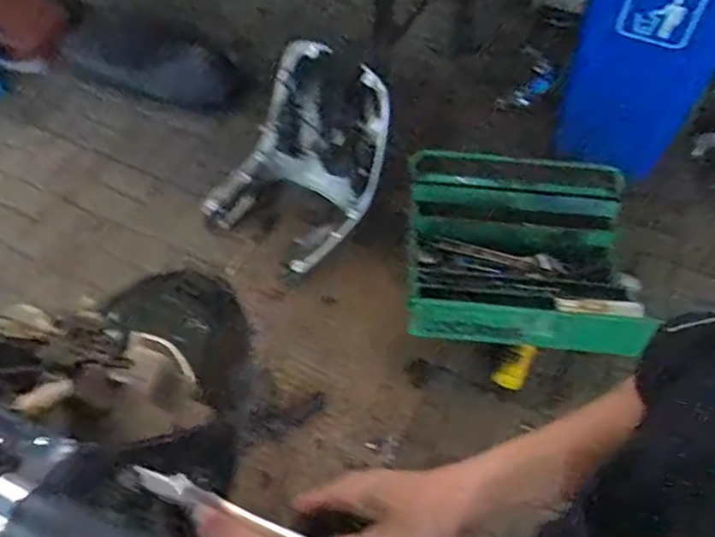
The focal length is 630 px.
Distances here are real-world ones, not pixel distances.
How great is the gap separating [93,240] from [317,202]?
63.9 cm

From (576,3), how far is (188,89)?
1.270 metres

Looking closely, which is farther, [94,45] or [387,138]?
[94,45]

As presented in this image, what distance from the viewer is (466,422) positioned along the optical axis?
1532 millimetres

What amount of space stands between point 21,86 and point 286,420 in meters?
1.466

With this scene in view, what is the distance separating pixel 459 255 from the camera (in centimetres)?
167.9

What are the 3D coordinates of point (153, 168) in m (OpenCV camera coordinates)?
(-0.702, -0.343, 2.167)

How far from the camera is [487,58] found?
2.190 metres

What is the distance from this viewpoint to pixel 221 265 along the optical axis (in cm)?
180.5

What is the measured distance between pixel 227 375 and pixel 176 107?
1.316 meters

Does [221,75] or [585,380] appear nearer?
[585,380]

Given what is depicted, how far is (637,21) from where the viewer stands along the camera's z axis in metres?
1.659

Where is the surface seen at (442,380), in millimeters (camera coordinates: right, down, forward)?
(209, 275, 1549)

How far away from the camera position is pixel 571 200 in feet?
5.480

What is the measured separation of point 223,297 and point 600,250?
1075 mm

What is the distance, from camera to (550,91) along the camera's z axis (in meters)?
2.161

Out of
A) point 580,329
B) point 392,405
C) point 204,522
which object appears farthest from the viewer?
point 392,405

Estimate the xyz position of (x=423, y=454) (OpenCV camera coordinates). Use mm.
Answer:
(153, 430, 1455)

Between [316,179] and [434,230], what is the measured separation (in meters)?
0.394

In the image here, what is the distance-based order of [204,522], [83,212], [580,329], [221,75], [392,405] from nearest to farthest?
[204,522] < [580,329] < [392,405] < [83,212] < [221,75]

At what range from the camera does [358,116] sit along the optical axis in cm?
168.4

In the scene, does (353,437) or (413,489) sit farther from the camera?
(353,437)

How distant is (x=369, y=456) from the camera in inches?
55.78
